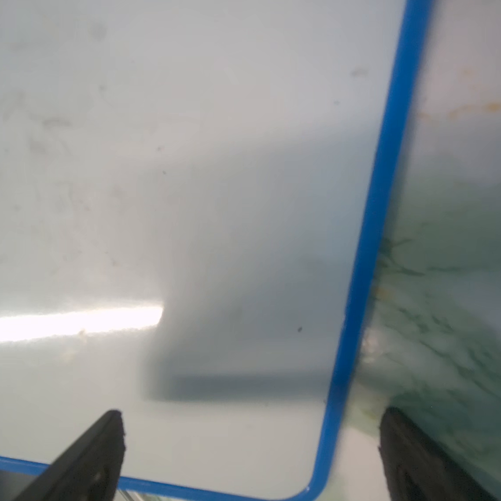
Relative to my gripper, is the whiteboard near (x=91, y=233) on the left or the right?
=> Left, as far as I can tell.
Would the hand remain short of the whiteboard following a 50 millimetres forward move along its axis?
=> No.
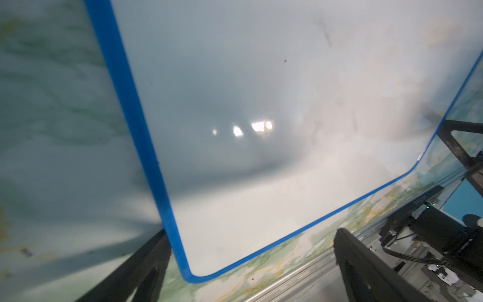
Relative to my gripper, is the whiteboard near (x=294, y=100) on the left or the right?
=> Right, as far as I can tell.
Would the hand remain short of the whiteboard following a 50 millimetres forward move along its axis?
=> No.
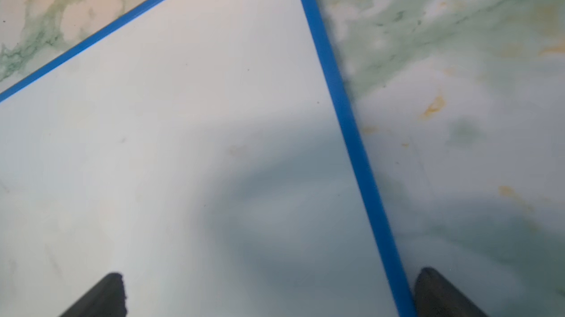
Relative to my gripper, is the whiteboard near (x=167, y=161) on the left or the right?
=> Left, as far as I can tell.
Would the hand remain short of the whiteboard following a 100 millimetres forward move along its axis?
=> No.
